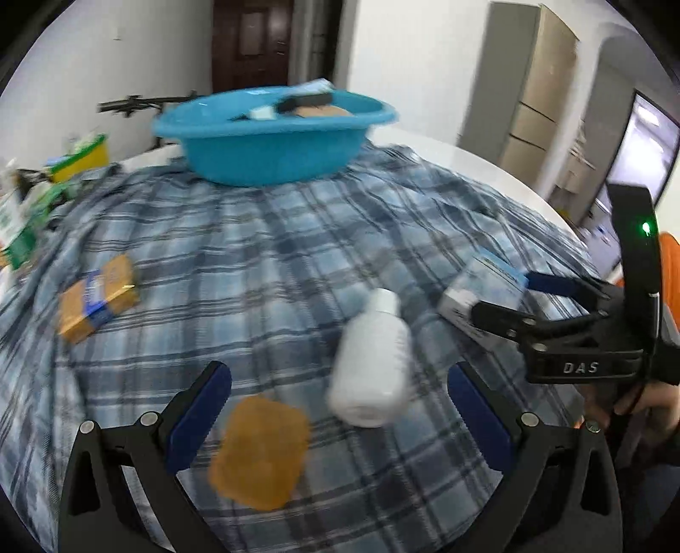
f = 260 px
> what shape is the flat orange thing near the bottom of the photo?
it's roughly a rectangle with rounded corners.
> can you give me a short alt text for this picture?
a black two-fingered gripper reaches over a table with a plaid cloth and a few scattered household items.
> From the camera's point of view, is the white bottle @ x=374, y=366 or point x=256, y=340 farther away?
The farther one is point x=256, y=340.
> Is the flat orange rounded soap-like bar @ x=259, y=451 further back in the scene than point x=285, y=200? Return a boolean.
false
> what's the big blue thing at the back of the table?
it's a plastic tub or basin with some things sitting in it.
> What's the as-the-crow-flies distance from the white bottle @ x=374, y=366 to the flat orange rounded soap-like bar @ x=259, y=451?
I get 0.076 meters.
